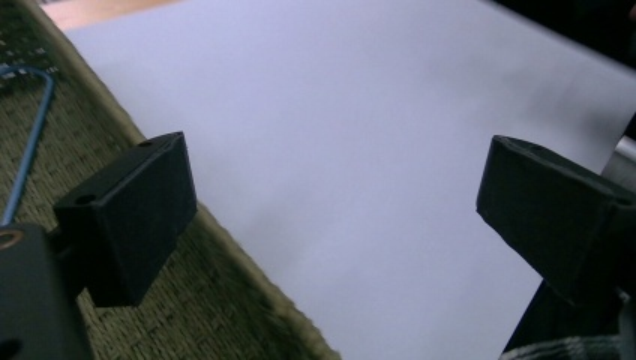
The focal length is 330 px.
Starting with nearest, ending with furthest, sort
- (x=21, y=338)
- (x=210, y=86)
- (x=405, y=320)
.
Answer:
(x=21, y=338), (x=405, y=320), (x=210, y=86)

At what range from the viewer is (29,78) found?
0.290 metres

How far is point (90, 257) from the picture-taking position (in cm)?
6.2

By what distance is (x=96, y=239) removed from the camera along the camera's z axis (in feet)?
0.198

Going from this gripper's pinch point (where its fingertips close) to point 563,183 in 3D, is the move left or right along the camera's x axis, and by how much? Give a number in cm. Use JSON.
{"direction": "right", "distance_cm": 4.7}

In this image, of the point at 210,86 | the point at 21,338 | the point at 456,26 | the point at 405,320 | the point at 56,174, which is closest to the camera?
the point at 21,338

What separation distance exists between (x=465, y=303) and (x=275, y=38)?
342 mm

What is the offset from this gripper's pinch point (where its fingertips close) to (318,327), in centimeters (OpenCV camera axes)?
(-0.4, 10.0, 10.1)

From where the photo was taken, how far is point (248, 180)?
26.7cm

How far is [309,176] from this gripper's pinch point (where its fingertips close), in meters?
0.171

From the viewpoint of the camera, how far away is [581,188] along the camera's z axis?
0.212 ft

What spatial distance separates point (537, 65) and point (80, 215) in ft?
1.746

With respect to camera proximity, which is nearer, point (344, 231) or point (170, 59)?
point (344, 231)

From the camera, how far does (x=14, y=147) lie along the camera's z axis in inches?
9.84

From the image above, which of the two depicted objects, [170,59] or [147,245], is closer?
[147,245]

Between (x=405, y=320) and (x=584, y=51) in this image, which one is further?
(x=584, y=51)

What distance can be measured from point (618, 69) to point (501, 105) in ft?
0.757

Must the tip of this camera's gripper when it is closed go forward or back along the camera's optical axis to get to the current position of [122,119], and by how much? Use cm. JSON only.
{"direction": "forward", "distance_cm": 3.0}

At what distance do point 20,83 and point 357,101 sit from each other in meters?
0.311

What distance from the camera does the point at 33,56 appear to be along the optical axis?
11.24 inches

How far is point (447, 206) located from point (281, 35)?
27.8 cm

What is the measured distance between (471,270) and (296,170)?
0.160 meters

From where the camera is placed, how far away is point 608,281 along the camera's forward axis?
2.55 inches

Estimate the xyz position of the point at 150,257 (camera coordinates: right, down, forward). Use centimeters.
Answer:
(-3.8, 1.7, 7.3)

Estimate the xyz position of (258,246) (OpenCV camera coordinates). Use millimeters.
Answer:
(-43, 48, 235)

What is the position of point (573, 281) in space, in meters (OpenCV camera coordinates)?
(0.053, 0.021, 0.067)

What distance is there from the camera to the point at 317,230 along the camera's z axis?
25.0 centimetres
